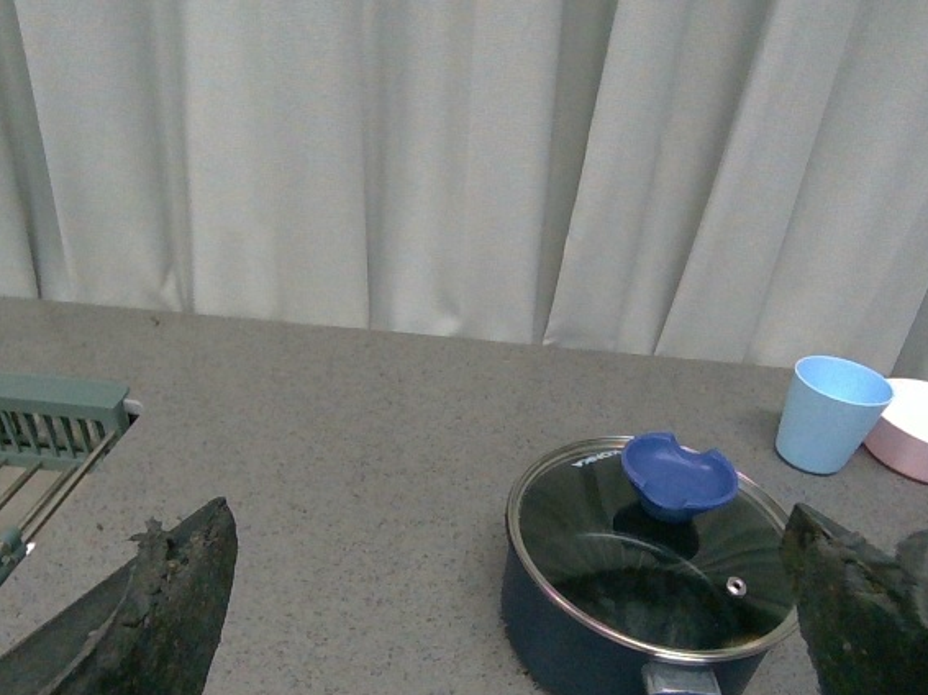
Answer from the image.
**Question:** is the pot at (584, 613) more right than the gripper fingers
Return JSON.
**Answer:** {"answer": true}

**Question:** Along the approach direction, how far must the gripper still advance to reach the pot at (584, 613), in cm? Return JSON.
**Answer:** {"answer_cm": 14.9}

